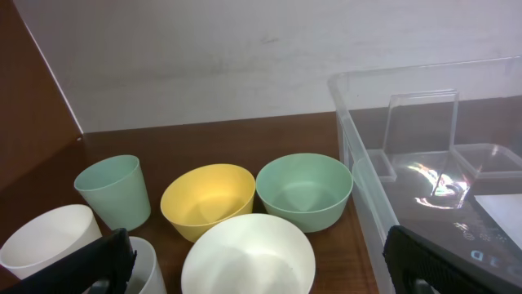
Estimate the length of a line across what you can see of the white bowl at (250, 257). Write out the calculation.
Real span ≈ 11.8 cm
Edge pixels: (188, 253), (313, 253)
Span in pixels = 313 − 188 = 125 px
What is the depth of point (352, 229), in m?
0.31
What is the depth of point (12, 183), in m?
0.51
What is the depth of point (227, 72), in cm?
59.0
